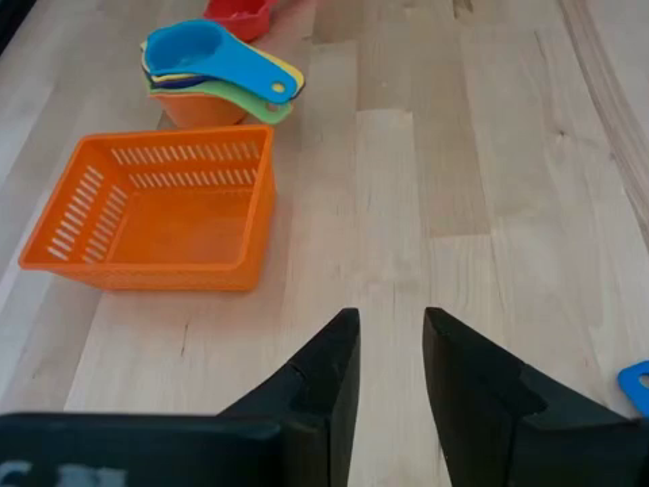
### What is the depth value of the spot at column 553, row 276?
10.6 inches

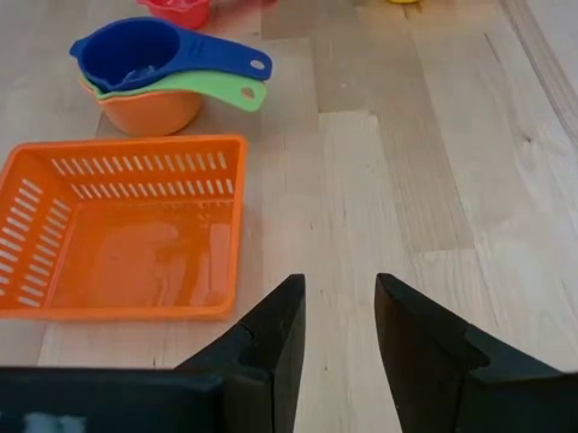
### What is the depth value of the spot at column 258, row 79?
11.1 inches

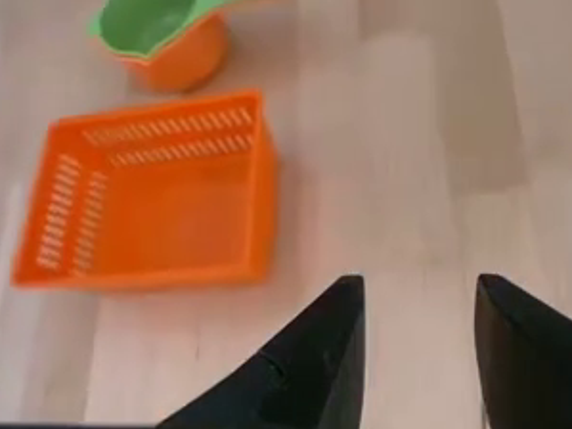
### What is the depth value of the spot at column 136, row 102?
19.1 inches

